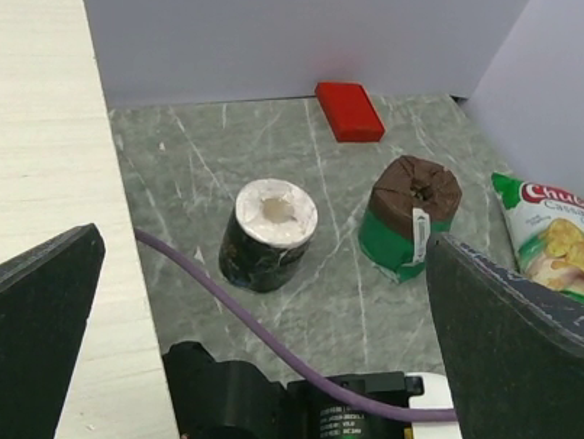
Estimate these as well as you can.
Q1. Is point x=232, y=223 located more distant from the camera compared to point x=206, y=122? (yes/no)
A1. No

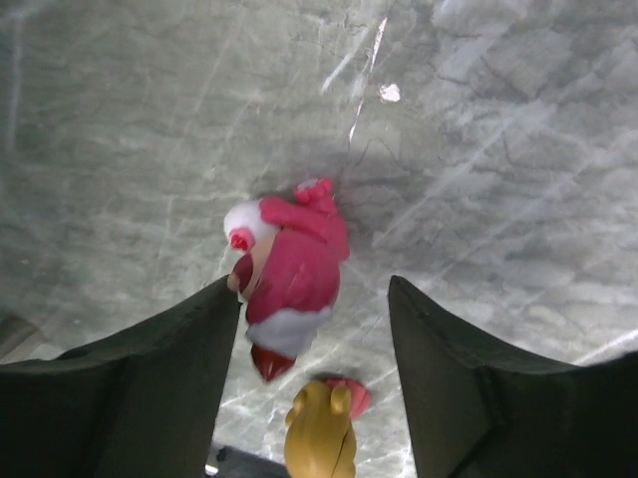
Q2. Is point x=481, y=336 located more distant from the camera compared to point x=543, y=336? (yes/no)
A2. No

